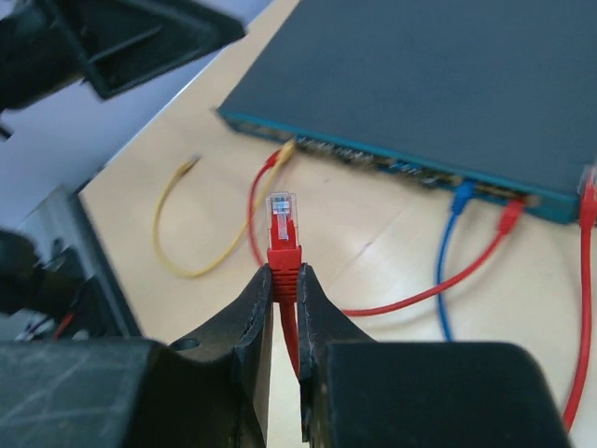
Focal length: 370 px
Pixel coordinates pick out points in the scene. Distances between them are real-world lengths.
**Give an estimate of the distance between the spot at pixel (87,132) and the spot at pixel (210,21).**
~575 mm

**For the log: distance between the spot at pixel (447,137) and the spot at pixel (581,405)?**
~233 mm

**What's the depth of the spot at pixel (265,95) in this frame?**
~494 mm

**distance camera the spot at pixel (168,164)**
~601 mm

